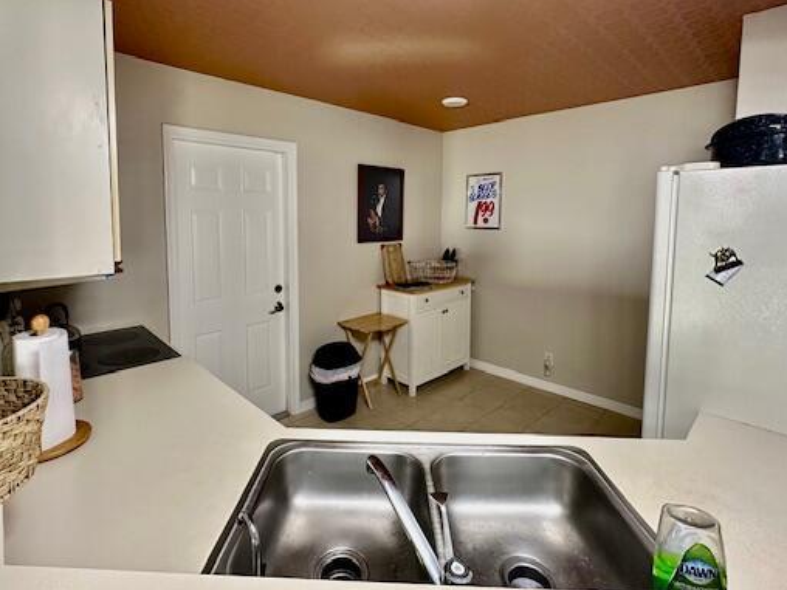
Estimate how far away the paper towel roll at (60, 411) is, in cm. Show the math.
Opposite edges: (29, 332), (43, 452)
Actual span ≈ 30.2 cm
Span in pixels = √((43 − 29)² + (452 − 332)²) = 121 px
Focal length ≈ 410 px
Depth = focal length × actual span ÷ span in pixels = 410 × 30.2 ÷ 121 = 102.3 cm
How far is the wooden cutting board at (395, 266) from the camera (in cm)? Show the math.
Opposite edges: (391, 242), (396, 285)
Actual span ≈ 37.9 cm
Span in pixels = √((396 − 391)² + (285 − 242)²) = 43 px
Depth = focal length × actual span ÷ span in pixels = 410 × 37.9 ÷ 43 = 361.4 cm
